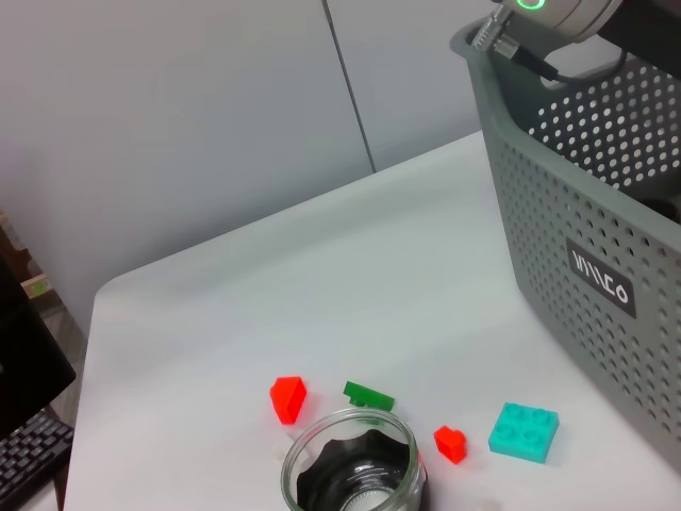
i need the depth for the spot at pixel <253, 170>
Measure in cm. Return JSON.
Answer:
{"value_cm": 73.6}
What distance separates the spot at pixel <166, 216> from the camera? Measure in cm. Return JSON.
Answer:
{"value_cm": 73.4}
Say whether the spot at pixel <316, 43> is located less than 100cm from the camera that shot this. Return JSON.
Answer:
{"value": true}
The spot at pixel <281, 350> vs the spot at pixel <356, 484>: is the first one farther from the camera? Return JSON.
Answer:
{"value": true}
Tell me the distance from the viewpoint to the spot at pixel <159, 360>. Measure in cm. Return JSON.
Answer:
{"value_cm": 56.7}
